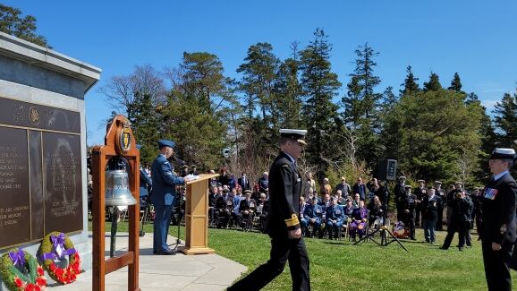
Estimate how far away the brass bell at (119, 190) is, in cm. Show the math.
Edges: (121, 169), (121, 206)
Real span ≈ 33.1 cm
Apparent span = 206 - 169 = 37 px
Focal length ≈ 490 px
Distance = focal length * real span / apparent span = 490 * 33.1 / 37 = 438.4 cm
